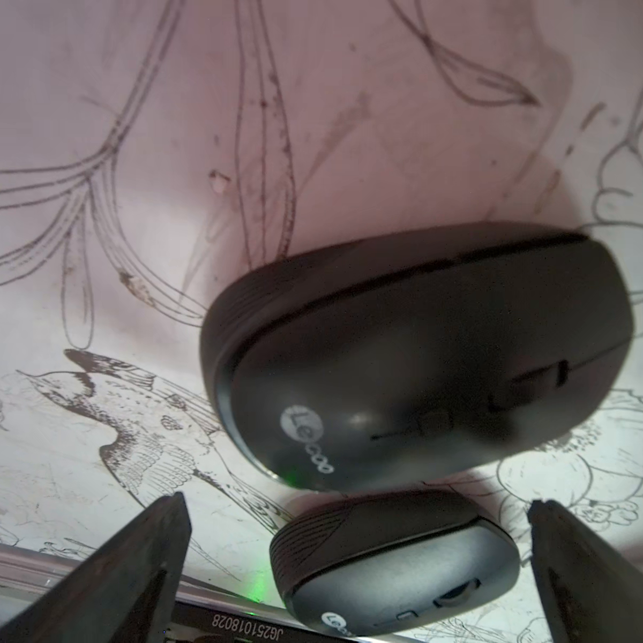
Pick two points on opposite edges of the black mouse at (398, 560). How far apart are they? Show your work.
Real size ≈ 8.7 cm
Edges: (277, 587), (509, 536)
Apparent size = √((509 − 277)² + (587 − 536)²) = 238 px
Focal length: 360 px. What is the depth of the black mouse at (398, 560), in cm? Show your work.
Depth = focal length × real size / apparent size = 360 × 8.7 / 238 = 13.2 cm
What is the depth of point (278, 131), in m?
0.074
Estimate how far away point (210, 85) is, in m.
0.071
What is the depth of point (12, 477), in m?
0.170
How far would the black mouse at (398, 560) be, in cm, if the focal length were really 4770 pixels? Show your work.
Depth = focal length × real size / apparent size = 4770 × 8.7 / 238 = 174.4 cm
